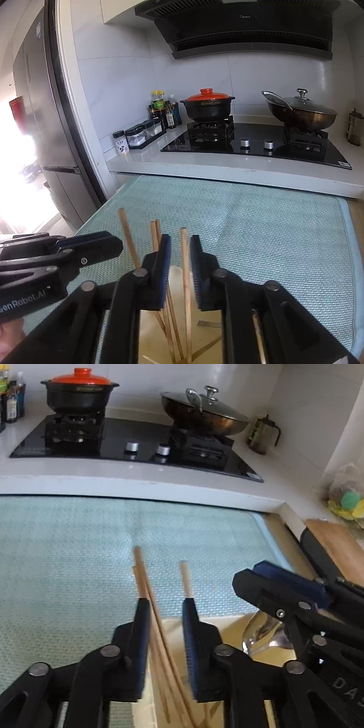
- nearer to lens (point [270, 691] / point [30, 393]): point [270, 691]
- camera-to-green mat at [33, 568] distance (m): 0.331
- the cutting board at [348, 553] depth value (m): 0.520
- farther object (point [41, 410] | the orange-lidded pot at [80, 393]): point [41, 410]
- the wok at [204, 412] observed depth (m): 0.588
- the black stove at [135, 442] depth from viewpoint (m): 0.577
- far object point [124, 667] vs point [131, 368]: point [131, 368]
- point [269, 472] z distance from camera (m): 0.822
